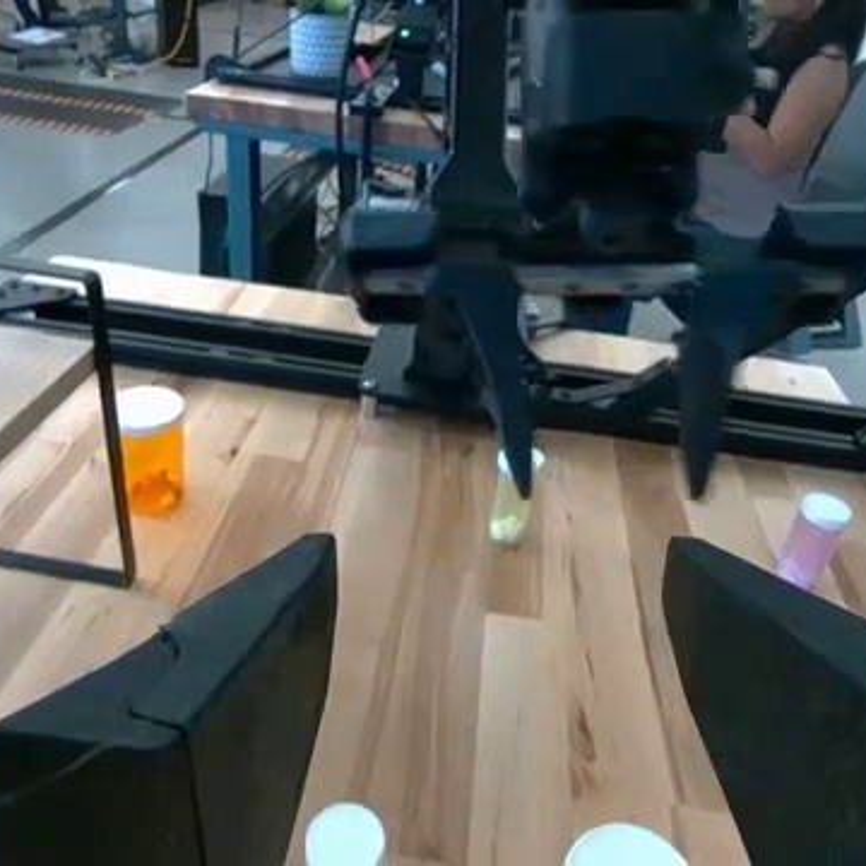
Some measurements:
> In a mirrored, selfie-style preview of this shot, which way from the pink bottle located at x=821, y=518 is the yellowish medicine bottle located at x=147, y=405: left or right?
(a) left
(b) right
(b) right
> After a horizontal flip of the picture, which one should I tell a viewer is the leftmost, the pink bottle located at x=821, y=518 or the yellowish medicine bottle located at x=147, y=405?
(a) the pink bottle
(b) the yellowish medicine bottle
(a) the pink bottle
